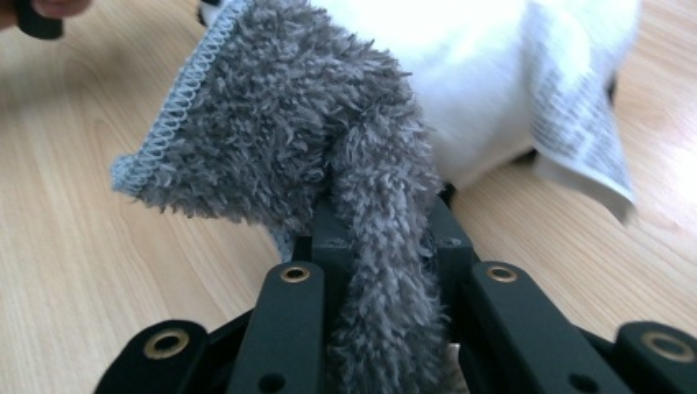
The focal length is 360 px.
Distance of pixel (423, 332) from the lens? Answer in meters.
0.072
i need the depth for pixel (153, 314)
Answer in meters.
0.183
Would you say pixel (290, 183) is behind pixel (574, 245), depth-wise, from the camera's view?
no
